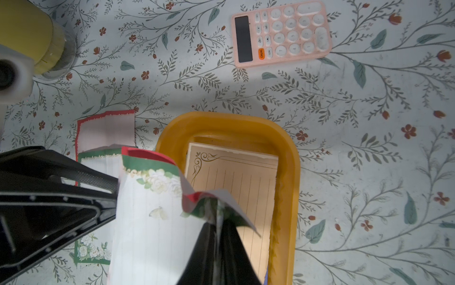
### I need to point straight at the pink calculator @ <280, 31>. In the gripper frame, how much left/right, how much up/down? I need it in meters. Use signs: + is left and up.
(-0.089, 0.117)

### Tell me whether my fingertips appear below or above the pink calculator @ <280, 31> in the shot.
below

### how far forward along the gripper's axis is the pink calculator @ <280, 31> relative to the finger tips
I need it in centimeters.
22.5

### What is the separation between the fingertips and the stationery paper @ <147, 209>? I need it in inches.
2.2

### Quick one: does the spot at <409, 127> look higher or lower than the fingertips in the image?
higher

